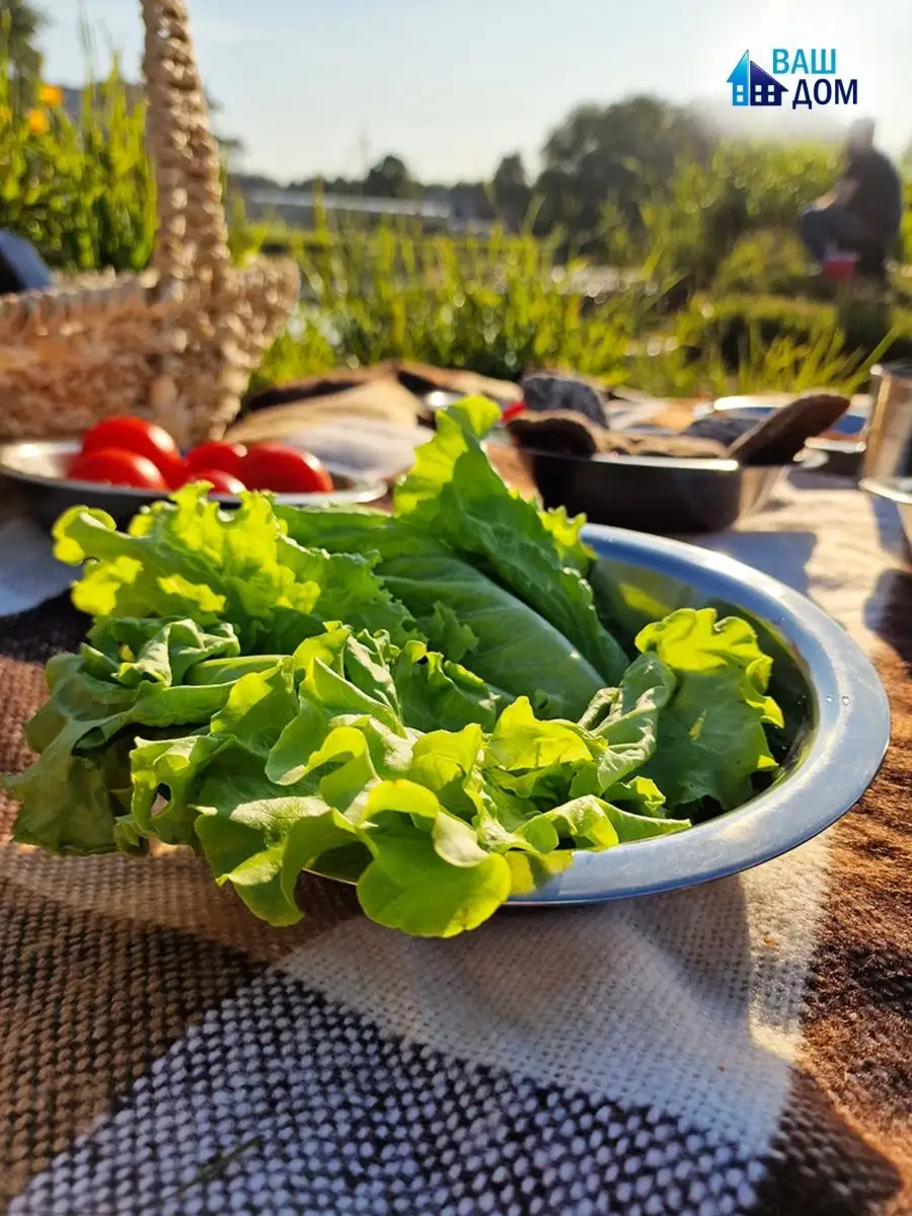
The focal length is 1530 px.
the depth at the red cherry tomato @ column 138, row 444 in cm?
80.0 centimeters
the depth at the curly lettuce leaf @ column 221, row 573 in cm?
50.9 centimeters
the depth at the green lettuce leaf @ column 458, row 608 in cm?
52.7 centimeters
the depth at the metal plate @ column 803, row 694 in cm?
51.3 centimeters
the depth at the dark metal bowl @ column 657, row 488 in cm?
77.7 centimeters
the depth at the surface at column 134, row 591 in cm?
50.5 centimeters
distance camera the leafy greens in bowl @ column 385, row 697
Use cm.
44.6 centimeters
